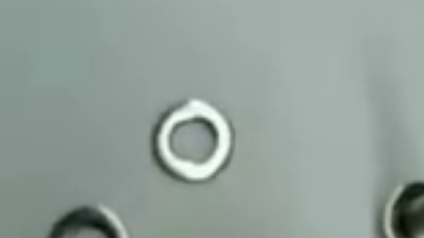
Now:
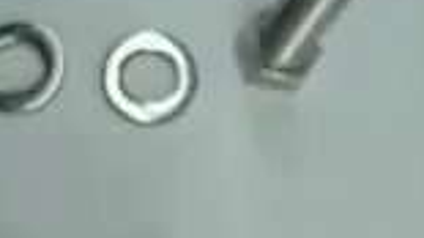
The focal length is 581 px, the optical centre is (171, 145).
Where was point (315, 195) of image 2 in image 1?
out of view
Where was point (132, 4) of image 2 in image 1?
out of view
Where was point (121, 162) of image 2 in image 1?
out of view
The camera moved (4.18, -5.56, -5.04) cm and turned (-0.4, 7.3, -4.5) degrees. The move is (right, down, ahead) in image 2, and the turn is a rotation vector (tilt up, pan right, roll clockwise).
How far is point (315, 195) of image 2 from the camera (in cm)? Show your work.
In image 1: out of view, so can't triangulate
Depth by eye: about 21.3 cm
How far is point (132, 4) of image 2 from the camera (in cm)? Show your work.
In image 1: out of view, so can't triangulate
Depth by eye: about 22.5 cm
